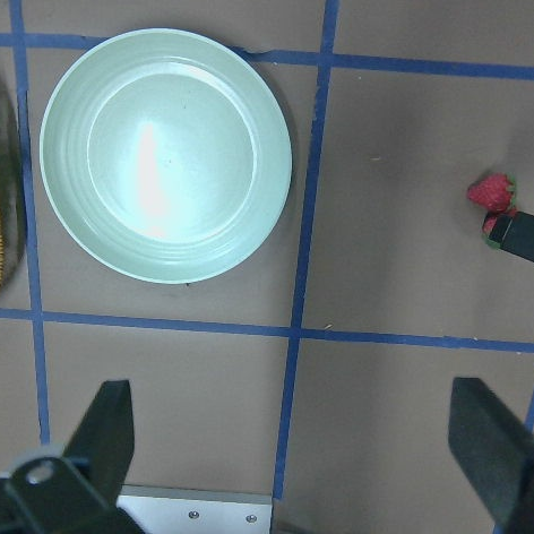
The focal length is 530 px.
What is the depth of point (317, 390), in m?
0.506
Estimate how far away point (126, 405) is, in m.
0.137
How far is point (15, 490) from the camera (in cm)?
9.4
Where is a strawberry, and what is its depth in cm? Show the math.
Location: (493, 194)
Opposite edges: (491, 174), (491, 212)
Apparent size = 212 - 174 = 38 px
Physical size ≈ 3.0 cm
Depth = focal length · physical size / apparent size = 530 · 3.0 / 38 = 41.8 cm
